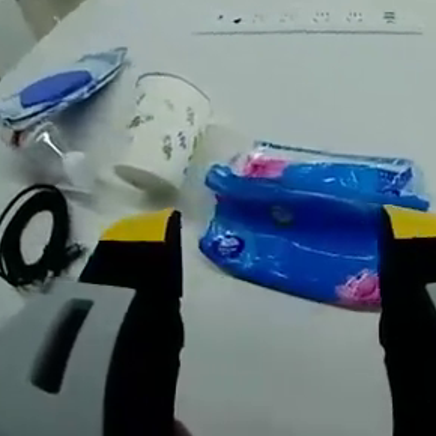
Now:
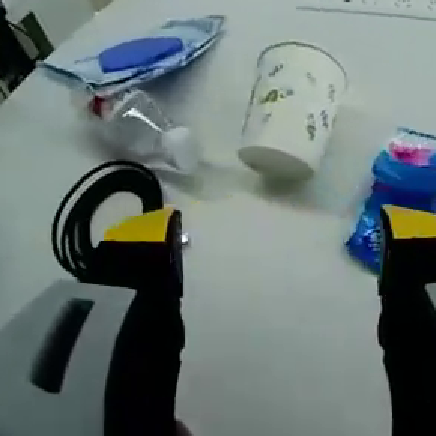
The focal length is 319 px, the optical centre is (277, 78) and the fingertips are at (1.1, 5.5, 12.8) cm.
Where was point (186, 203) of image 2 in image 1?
[90, 217]
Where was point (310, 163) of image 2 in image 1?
[168, 178]
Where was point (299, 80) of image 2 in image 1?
[159, 106]
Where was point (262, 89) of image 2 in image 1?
[130, 115]
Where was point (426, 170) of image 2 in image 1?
[256, 181]
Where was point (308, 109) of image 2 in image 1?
[166, 131]
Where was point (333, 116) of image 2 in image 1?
[193, 136]
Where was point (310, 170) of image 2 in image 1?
[171, 185]
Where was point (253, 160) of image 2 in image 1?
[128, 177]
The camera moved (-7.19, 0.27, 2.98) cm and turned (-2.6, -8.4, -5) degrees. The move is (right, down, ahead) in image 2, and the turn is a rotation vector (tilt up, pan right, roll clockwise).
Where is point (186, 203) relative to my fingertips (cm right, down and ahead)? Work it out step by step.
Match in image 1: (90, 217)
Lens distortion: too large to triangulate
Depth by eye ≈ 21.9 cm
Right of the camera ≈ -6.8 cm
Down from the camera ≈ 9.3 cm
Offset = (right, down, depth) − fingertips = (-6.8, 9.3, 21.9) − (1.1, 5.5, 12.8) = (-7.9, 3.8, 9.1) cm
Is that point where the fingertips would close? no
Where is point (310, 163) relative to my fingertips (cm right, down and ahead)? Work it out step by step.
Match in image 1: (168, 178)
Lens distortion: too large to triangulate
Depth by eye ≈ 19.1 cm
Right of the camera ≈ 2.1 cm
Down from the camera ≈ 5.2 cm
Offset = (right, down, depth) − fingertips = (2.1, 5.2, 19.1) − (1.1, 5.5, 12.8) = (1.0, -0.3, 6.3) cm
Is that point where the fingertips would close? no
